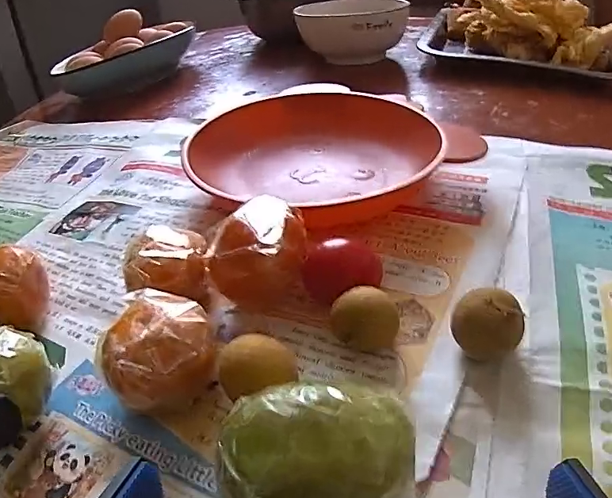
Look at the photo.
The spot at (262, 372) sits 14.9 cm from the camera.
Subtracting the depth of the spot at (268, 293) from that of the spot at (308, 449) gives -7.3 cm.
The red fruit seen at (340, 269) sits 17.9 cm from the camera.
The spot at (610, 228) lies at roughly 21.4 cm from the camera.
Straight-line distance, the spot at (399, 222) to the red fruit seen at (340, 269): 6.7 cm.
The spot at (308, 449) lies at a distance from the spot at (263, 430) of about 1.2 cm.
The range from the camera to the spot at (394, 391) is 15.7 cm.
